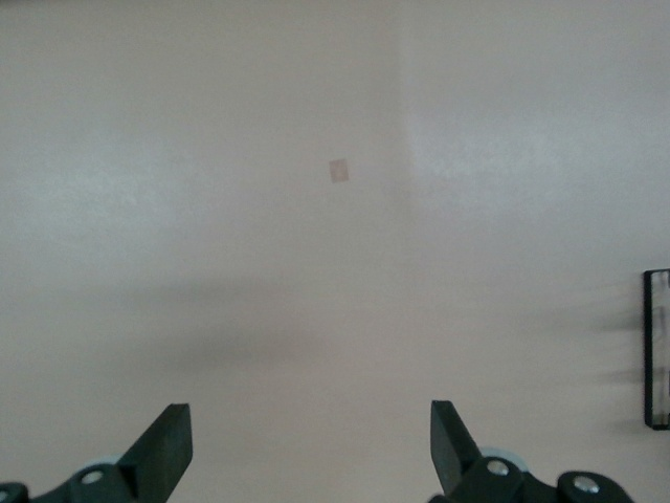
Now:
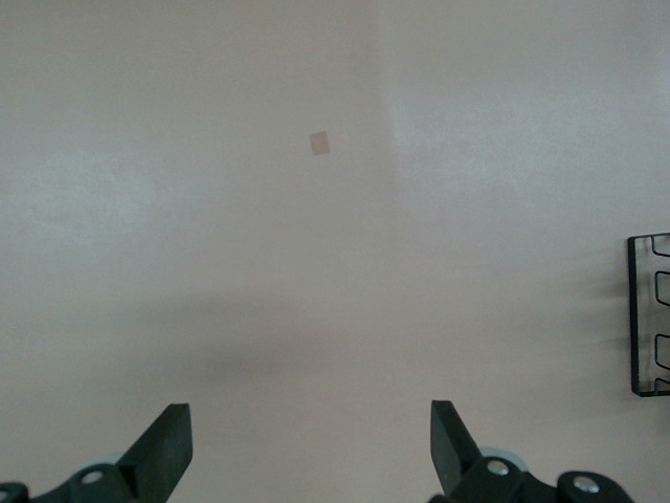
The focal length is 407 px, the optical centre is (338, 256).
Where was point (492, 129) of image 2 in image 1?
[511, 161]
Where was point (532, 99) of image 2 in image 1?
[552, 132]
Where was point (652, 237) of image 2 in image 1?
[668, 271]
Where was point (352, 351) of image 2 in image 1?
[366, 376]
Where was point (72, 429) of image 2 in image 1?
[89, 444]
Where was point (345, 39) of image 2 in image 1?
[367, 68]
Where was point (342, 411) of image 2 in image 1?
[355, 434]
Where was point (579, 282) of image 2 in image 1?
[594, 314]
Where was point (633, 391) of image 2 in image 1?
[647, 423]
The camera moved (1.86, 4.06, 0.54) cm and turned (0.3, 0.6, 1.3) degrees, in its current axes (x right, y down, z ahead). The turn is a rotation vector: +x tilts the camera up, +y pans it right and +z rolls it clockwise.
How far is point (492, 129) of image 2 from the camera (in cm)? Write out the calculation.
In image 1: (511, 161)
Lens distortion: small
With the camera's turn undone = (511, 161) rotated by (-0.3, -0.6, -1.3) degrees = (504, 160)
Parallax in y = 160 - 129 = 31 px
Pixels from centre = 160 - 256 = -96 px
Depth = (focal length * move down - pixels from centre * move ahead) / parallax = (407 * 4.06 - (-96) * 0.54) / 31 = (1652.42 - (-51.84)) / 31 = 1704.26 / 31 = 55.0 cm
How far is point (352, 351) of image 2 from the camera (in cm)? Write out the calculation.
In image 1: (366, 376)
Lens distortion: small
With the camera's turn undone = (366, 376) rotated by (-0.3, -0.6, -1.3) degrees = (365, 378)
Parallax in y = 378 - 351 = 27 px
Pixels from centre = 378 - 256 = 122 px
Depth = (focal length * move down - pixels from centre * move ahead) / parallax = (407 * 4.06 - 122 * 0.54) / 27 = (1652.42 - 65.88) / 27 = 1586.54 / 27 = 58.8 cm
